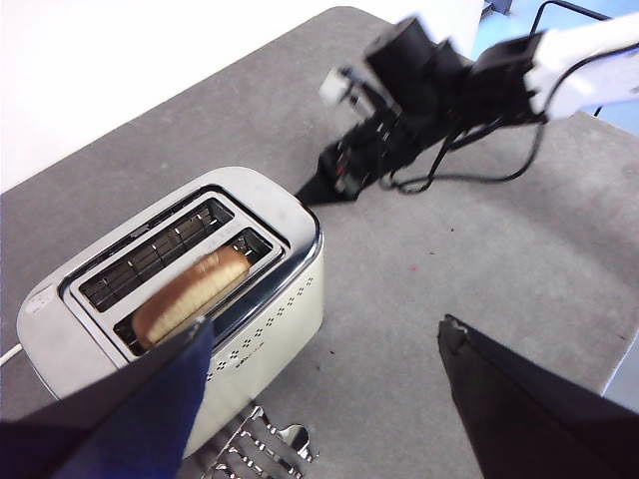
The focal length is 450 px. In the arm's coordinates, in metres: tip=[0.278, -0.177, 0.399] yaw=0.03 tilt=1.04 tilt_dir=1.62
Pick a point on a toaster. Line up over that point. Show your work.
Toaster: pixel (285, 321)
Spot straight below the gripper: below the picture
Gap right in the picture ≈ -0.048 m
Gap up in the picture ≈ 0.146 m
Picture right, in the arm's axes = (cos(yaw), sin(yaw)) = (cos(0.03), sin(0.03)) = (1.000, 0.030)
Picture up, in the arm's axes = (-sin(yaw), cos(yaw)) = (-0.030, 1.000)
Move = gap right · picture right + gap up · picture up = -0.048 · (1.000, 0.030) + 0.146 · (-0.030, 1.000) = (-0.052, 0.145) m
Target = tip + move = (0.278, -0.177) + (-0.052, 0.145) = (0.226, -0.032) m
Length of the move = √((-0.052)² + 0.145²) = 0.154 m
Lined up before moving (within 0.02 m)? 0.154 ≥ 0.02, so no
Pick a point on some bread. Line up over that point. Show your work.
Bread: pixel (191, 293)
Spot straight below the gripper: below the picture
Gap right in the picture ≈ -0.107 m
Gap up in the picture ≈ 0.121 m
Picture right, in the arm's axes = (cos(yaw), sin(yaw)) = (cos(0.03), sin(0.03)) = (1.000, 0.030)
Picture up, in the arm's axes = (-sin(yaw), cos(yaw)) = (-0.030, 1.000)
Move = gap right · picture right + gap up · picture up = -0.107 · (1.000, 0.030) + 0.121 · (-0.030, 1.000) = (-0.111, 0.118) m
Target = tip + move = (0.278, -0.177) + (-0.111, 0.118) = (0.167, -0.059) m
Length of the move = √((-0.111)² + 0.118²) = 0.162 m
Lined up before moving (within 0.02 m)? 0.162 ≥ 0.02, so no
